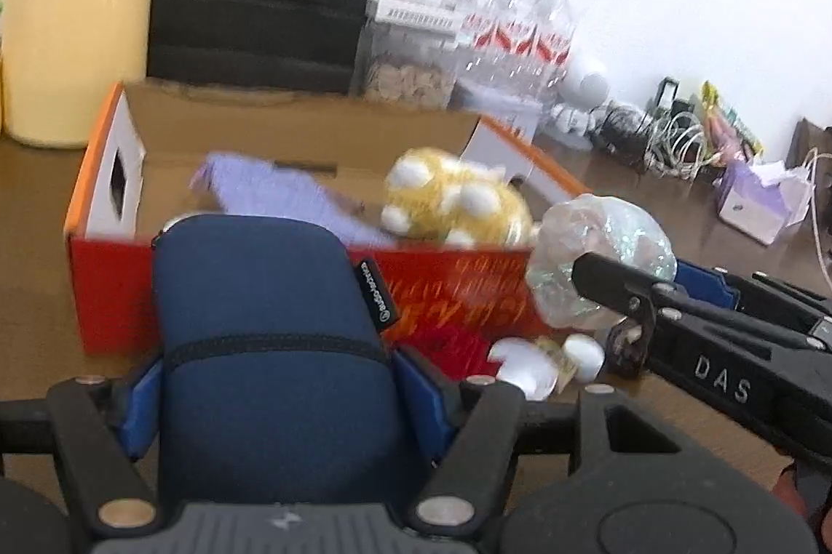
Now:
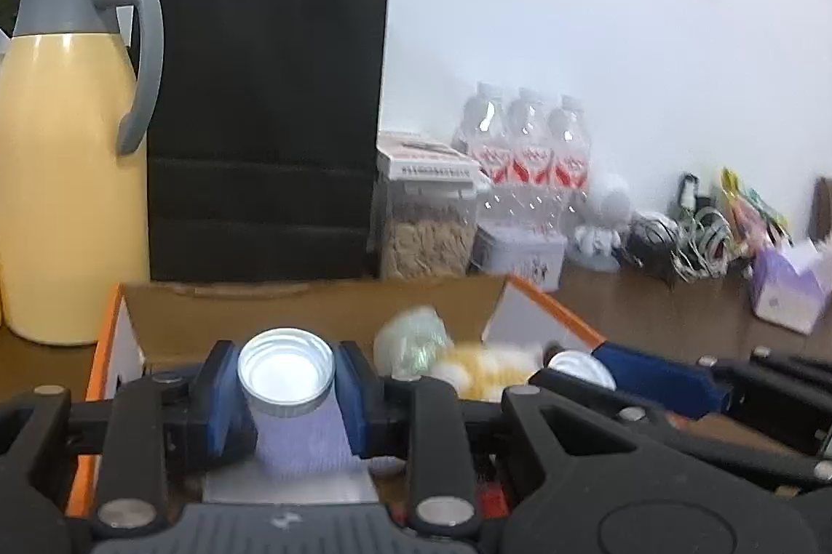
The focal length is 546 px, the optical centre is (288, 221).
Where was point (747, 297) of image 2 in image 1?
[714, 202]
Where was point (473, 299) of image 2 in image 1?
[451, 132]
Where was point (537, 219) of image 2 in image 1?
[516, 88]
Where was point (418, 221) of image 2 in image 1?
[401, 66]
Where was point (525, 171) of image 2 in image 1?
[507, 39]
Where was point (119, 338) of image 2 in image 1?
[115, 124]
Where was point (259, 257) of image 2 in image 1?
[248, 85]
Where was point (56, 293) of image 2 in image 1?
[57, 96]
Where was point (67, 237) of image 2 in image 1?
[73, 43]
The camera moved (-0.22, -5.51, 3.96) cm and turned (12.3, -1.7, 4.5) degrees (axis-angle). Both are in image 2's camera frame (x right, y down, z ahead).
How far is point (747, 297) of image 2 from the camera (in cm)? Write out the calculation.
Match in image 1: (714, 202)
Lens distortion: too large to triangulate
Estimated depth: about 57.5 cm
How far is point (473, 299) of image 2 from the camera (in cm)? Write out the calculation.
Match in image 1: (451, 132)
Lens distortion: too large to triangulate
Estimated depth: about 44.5 cm
